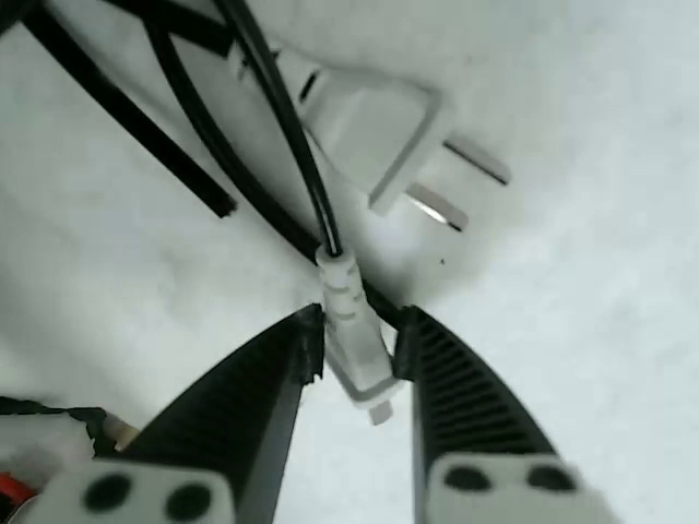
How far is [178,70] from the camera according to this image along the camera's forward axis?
0.329 feet

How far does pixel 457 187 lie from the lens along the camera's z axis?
0.108m

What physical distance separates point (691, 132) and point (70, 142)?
13.6cm

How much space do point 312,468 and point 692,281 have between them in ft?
0.469

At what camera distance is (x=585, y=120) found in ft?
0.310

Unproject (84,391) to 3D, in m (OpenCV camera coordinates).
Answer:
(-0.100, 0.053, 0.193)

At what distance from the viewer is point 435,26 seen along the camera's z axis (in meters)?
0.090

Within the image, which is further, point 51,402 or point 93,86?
point 51,402

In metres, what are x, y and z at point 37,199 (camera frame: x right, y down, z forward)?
(-0.084, -0.015, 0.137)

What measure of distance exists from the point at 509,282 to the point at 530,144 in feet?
0.116

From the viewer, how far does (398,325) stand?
0.413ft

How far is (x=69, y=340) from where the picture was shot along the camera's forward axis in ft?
0.571

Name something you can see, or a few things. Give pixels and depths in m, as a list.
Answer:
- white held plug (355, 354): 0.122 m

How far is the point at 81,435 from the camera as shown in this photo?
19.3 centimetres

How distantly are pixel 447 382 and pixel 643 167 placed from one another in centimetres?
5.7

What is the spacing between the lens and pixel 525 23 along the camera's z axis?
0.287ft

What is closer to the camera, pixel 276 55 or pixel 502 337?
pixel 276 55

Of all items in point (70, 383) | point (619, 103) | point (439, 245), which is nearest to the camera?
point (619, 103)
